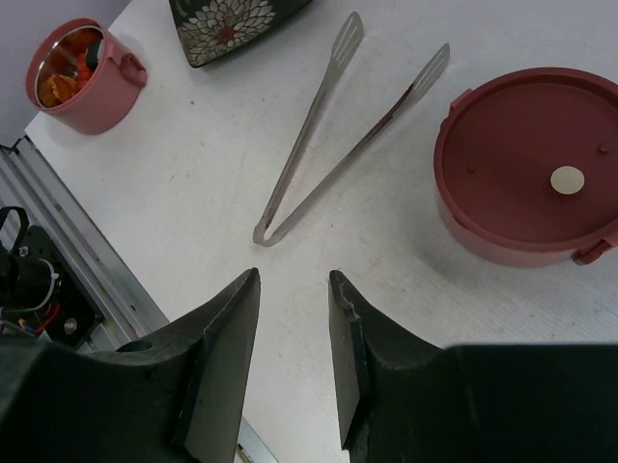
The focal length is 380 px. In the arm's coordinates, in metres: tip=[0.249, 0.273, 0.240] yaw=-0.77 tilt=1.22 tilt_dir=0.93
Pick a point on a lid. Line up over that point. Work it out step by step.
Lid: pixel (526, 161)
Spot straight below the gripper: (381, 326)
Error right in the image ≈ 0.126 m
Error up in the image ≈ 0.113 m
Image right, in the arm's axes = (cos(yaw), sin(yaw)) = (cos(-0.77), sin(-0.77)) = (0.718, -0.696)
Image up, in the arm's axes = (-sin(yaw), cos(yaw)) = (0.696, 0.718)
Move = error right · image right + error up · image up = 0.126 · (0.718, -0.696) + 0.113 · (0.696, 0.718) = (0.169, -0.007) m
New position = tip + move = (0.249, 0.273) + (0.169, -0.007) = (0.418, 0.266) m
Length of the move = √(0.169² + (-0.007)²) = 0.169 m
Already lined up (within 0.02 m)? 0.169 ≥ 0.02, so no
